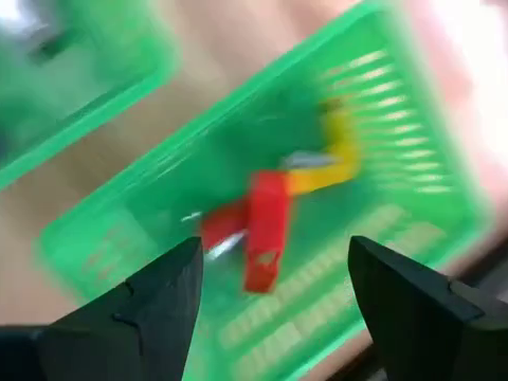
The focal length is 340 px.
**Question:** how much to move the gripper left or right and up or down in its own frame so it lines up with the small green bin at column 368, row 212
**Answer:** 0.059 metres to the right, 0.026 metres down

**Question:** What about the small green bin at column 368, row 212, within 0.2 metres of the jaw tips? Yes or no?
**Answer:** yes

